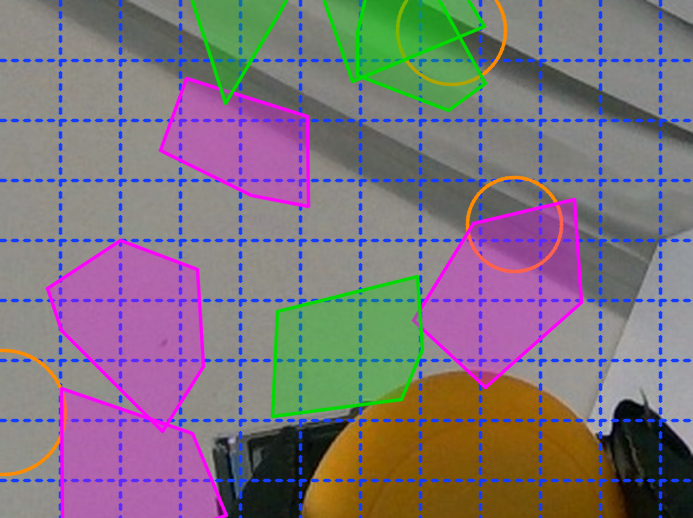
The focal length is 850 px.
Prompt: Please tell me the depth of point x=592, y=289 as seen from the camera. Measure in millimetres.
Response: 891 mm from the camera.

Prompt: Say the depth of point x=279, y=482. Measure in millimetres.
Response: Point x=279, y=482 sits about 87 mm away.

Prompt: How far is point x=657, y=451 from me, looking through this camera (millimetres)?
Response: I'd say 90 mm.

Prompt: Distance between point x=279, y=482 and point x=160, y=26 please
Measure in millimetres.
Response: They're about 819 mm apart.

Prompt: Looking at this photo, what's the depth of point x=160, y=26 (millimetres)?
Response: Around 843 mm.

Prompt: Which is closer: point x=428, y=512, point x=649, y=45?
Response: Point x=428, y=512 is nearer the lens.

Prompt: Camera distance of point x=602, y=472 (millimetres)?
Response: 88 mm or so.

